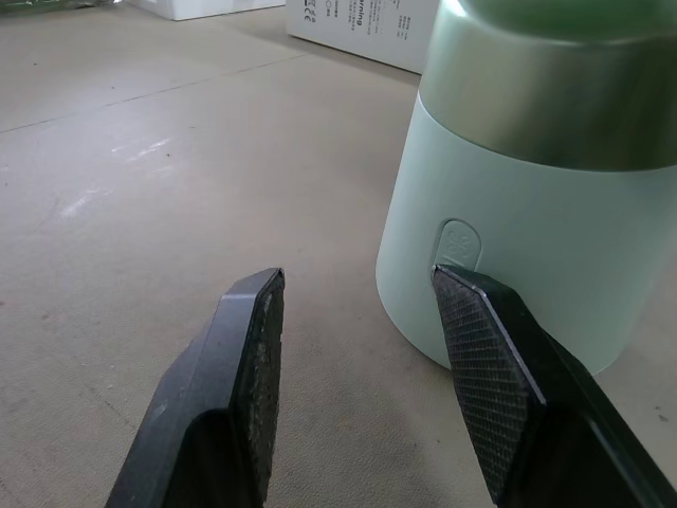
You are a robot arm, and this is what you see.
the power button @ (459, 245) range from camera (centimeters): 10
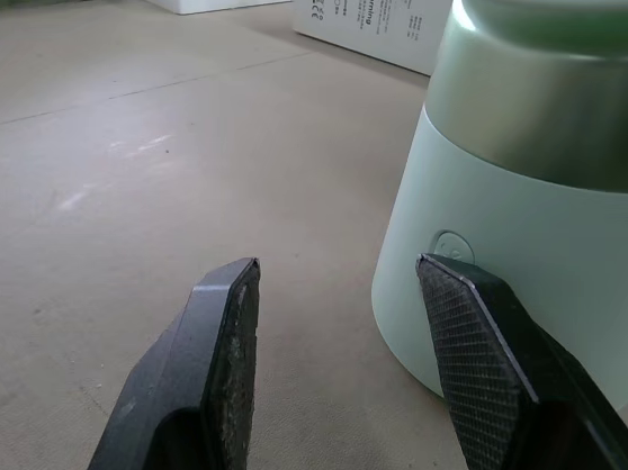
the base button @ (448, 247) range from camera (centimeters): 10
